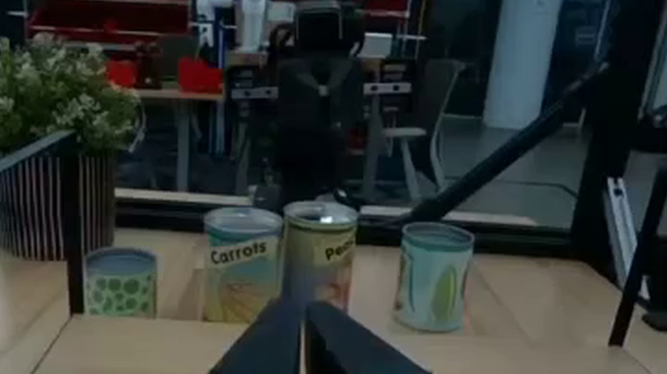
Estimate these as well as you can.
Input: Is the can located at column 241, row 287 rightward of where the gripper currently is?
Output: no
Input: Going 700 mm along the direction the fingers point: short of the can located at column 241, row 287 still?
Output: no
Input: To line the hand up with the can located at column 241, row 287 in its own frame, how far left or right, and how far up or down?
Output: left by 24 mm and down by 169 mm
